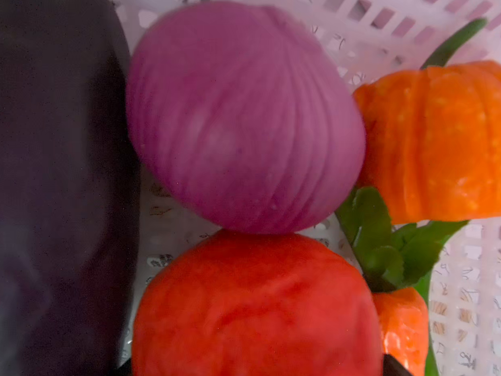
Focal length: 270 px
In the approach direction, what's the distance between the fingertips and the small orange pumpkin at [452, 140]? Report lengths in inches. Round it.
1 inch
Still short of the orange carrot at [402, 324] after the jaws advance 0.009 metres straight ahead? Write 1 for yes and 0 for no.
1
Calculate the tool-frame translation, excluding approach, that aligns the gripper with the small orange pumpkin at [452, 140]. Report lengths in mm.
65 millimetres right / 68 millimetres up
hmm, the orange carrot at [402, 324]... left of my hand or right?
right
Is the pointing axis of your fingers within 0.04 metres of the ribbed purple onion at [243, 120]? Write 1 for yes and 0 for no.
0
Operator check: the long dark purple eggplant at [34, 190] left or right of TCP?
left
